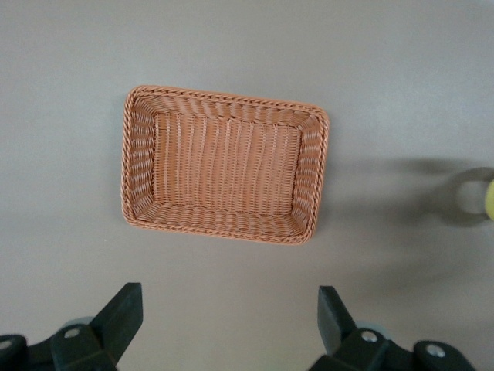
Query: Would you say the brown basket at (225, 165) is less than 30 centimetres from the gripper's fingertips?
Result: no
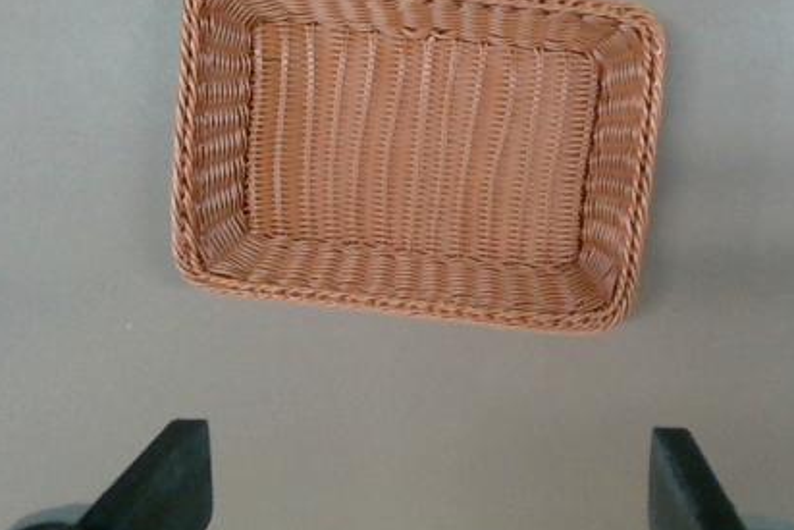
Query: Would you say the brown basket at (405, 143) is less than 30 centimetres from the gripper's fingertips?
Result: no
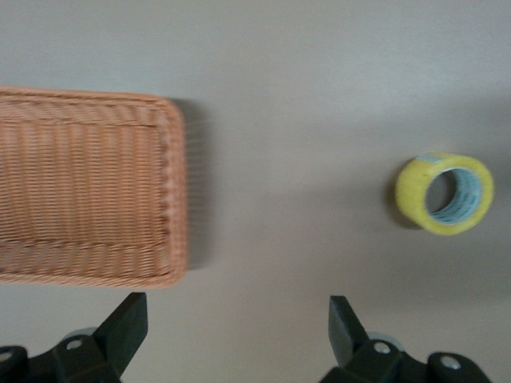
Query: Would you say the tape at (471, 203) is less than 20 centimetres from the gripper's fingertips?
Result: no
